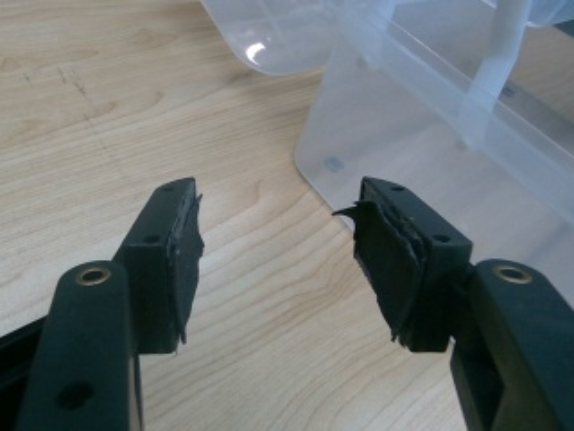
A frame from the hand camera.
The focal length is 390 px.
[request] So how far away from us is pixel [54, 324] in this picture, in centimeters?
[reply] 6 centimeters
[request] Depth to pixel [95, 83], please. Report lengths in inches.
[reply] 10 inches
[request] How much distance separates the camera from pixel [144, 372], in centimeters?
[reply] 15 centimeters
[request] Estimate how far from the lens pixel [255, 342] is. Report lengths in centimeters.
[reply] 18 centimeters
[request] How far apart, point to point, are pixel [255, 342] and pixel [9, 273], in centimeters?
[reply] 11 centimeters
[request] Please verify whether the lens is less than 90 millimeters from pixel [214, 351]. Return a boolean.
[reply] false
